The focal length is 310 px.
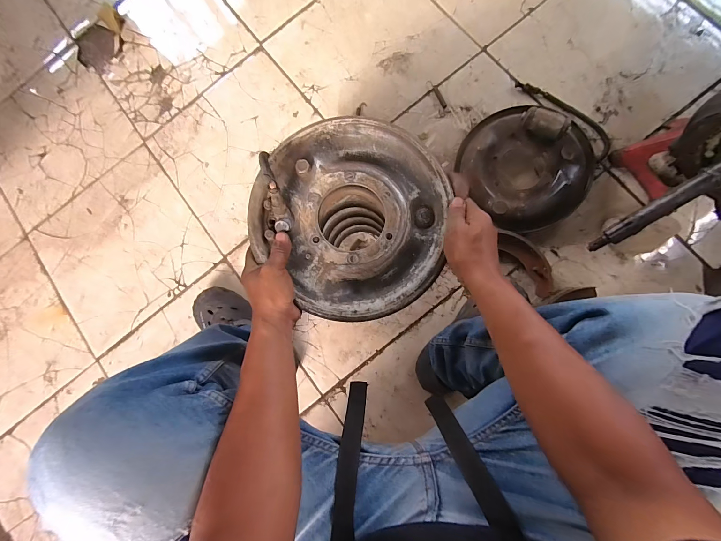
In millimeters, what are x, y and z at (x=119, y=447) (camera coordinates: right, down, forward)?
(-203, 149, 263)

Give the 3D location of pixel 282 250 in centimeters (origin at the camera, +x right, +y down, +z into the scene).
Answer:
(-10.2, -2.7, 40.8)

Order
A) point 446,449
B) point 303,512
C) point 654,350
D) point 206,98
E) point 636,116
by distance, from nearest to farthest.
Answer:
point 654,350 → point 303,512 → point 446,449 → point 636,116 → point 206,98

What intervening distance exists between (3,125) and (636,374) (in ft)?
4.954

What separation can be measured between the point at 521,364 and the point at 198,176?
83.6 cm

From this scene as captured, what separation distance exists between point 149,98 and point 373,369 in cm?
93.3

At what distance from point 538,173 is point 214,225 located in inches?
30.61

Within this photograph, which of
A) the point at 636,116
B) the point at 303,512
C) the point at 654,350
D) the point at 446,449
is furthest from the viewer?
the point at 636,116

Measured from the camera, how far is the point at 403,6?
2.577 feet

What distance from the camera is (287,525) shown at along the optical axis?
27.9 centimetres

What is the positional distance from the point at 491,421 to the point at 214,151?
0.846m

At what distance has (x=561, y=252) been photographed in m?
0.689

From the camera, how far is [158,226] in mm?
814

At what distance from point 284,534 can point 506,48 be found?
981 millimetres

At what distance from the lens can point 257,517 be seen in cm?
26.9

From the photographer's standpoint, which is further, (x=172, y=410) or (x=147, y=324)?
(x=147, y=324)

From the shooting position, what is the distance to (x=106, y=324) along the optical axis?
2.598ft

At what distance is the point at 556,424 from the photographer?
0.284 m

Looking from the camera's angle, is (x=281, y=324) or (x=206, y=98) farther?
(x=206, y=98)

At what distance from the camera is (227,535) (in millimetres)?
252

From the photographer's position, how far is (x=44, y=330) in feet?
2.644

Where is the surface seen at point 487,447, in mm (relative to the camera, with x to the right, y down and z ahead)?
(140, 194, 345)
